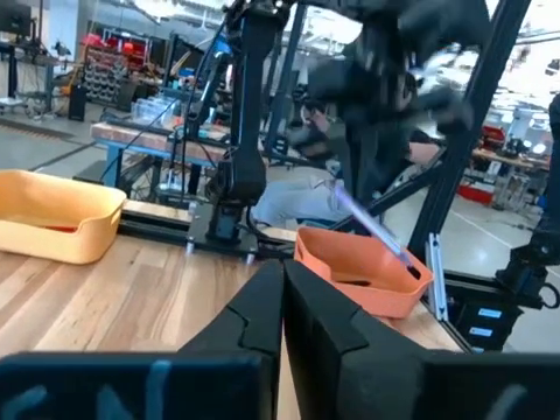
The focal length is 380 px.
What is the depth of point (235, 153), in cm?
61.8
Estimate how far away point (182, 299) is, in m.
0.509
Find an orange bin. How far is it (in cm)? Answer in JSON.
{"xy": [361, 267], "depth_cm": 67.1}
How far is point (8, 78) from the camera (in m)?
4.470
